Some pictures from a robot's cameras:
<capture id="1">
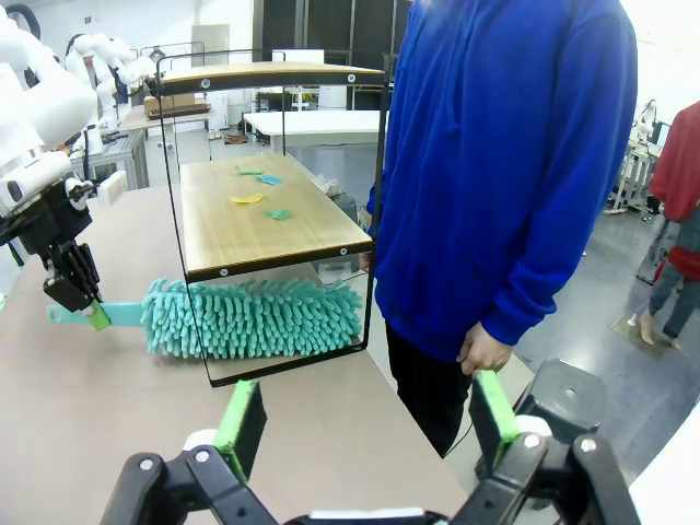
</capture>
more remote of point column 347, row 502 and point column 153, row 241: point column 153, row 241
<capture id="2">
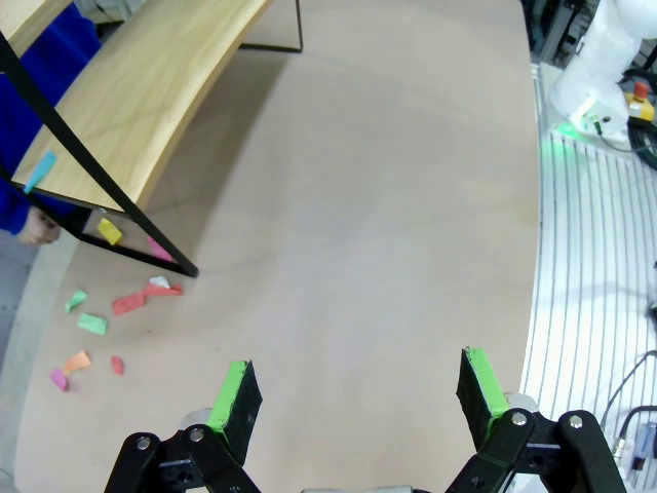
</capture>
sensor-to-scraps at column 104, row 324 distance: 40.1 cm
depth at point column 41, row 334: 125.2 cm
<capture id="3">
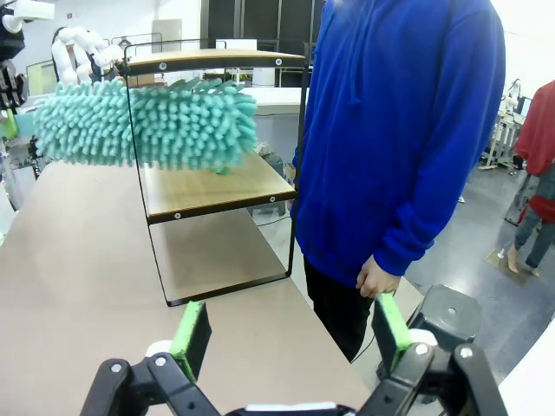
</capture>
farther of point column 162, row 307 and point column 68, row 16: point column 68, row 16
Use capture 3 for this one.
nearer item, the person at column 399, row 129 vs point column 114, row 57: the person at column 399, row 129
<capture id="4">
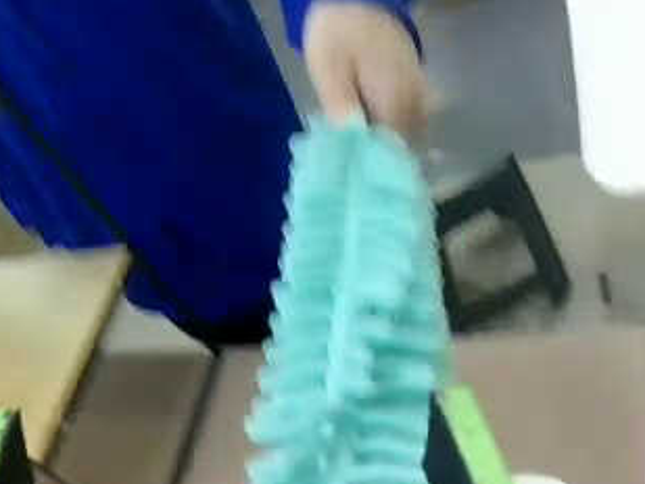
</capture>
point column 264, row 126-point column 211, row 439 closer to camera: point column 211, row 439
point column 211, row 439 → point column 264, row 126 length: 32.7 cm
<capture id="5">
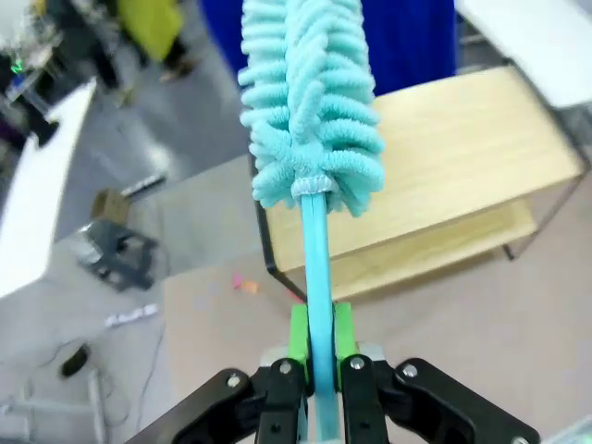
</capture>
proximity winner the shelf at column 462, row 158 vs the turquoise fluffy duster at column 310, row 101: the turquoise fluffy duster
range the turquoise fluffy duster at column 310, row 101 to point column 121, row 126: 322.4 cm
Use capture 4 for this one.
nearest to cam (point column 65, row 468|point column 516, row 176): point column 65, row 468
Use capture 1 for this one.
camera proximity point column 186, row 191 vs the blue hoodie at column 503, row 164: the blue hoodie at column 503, row 164
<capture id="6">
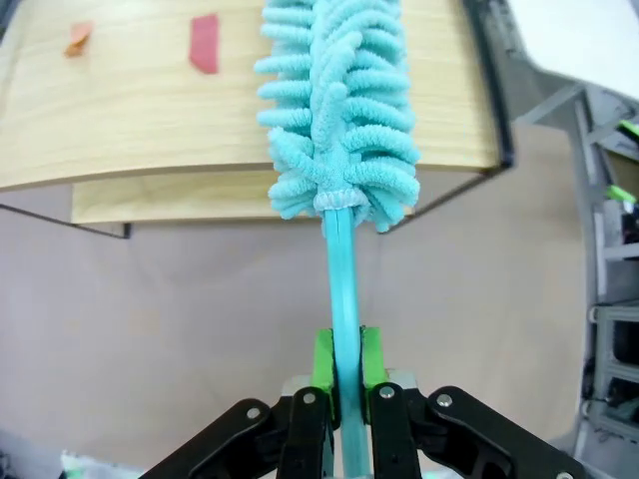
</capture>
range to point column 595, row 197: 163.3 cm
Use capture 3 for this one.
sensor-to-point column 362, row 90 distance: 47.2 cm
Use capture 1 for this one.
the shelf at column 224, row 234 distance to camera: 43.2 cm
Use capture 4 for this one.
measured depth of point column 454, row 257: 171.9 cm
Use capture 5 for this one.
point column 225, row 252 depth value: 188.8 cm
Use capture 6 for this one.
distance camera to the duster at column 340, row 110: 12.0 cm
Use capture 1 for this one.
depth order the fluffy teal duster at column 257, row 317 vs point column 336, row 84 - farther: the fluffy teal duster at column 257, row 317
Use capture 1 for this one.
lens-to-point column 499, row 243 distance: 49.4 cm
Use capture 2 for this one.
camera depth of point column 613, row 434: 44.4 cm
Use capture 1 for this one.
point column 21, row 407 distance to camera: 36.1 cm
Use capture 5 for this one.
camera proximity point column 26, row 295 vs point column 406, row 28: point column 406, row 28
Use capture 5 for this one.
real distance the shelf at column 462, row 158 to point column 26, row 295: 325.9 cm
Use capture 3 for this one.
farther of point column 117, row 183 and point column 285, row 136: point column 285, row 136
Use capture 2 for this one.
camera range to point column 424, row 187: 46.0 cm
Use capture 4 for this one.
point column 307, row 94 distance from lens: 254.0 cm
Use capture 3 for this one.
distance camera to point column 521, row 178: 346.4 cm
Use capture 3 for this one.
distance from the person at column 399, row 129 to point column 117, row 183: 72.1 cm
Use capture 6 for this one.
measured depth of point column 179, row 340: 51.0 cm
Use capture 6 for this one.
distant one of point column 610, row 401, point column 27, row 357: point column 610, row 401
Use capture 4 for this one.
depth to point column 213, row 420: 67.4 cm
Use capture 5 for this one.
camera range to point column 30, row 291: 221.5 cm
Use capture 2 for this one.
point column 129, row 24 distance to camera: 38.1 cm
